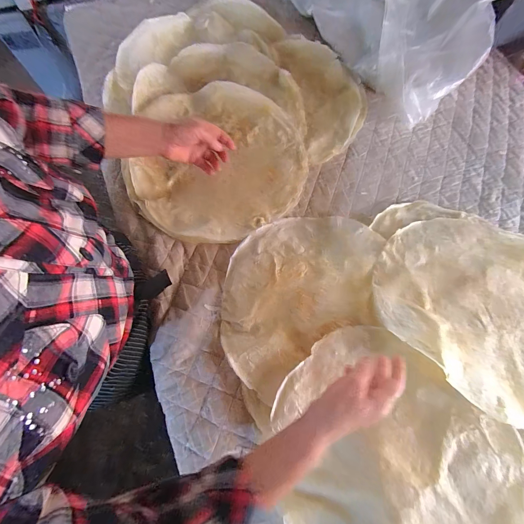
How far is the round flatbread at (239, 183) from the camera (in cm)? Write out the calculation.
Endpoints: (123, 172), (308, 172)
Physical size ≈ 39.2 cm
Size in the image = 308 - 123 = 185 px
Focal length ≈ 270 px
Depth = focal length × physical size / size in the image = 270 × 39.2 / 185 = 57.2 cm
